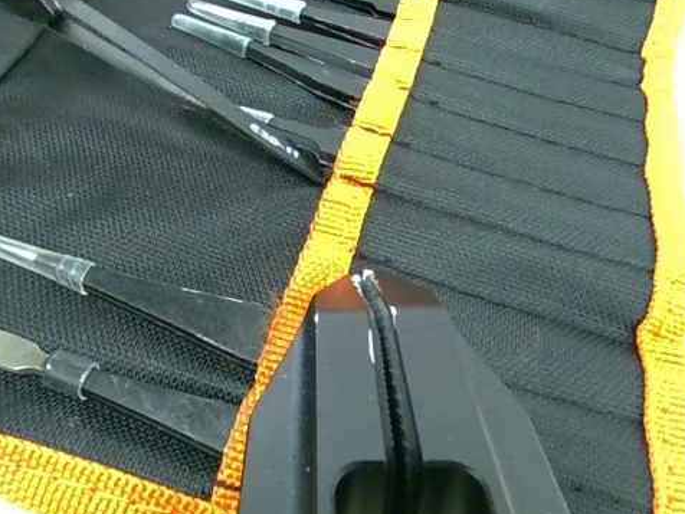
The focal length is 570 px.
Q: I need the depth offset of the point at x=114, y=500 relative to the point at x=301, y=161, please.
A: -3.9 cm
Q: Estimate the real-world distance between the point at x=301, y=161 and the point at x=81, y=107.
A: 5.5 cm
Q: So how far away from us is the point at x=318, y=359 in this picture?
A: 6.6 cm
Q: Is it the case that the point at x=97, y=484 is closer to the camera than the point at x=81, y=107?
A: yep
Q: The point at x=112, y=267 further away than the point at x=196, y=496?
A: yep
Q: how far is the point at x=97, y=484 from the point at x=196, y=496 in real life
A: 1.6 cm
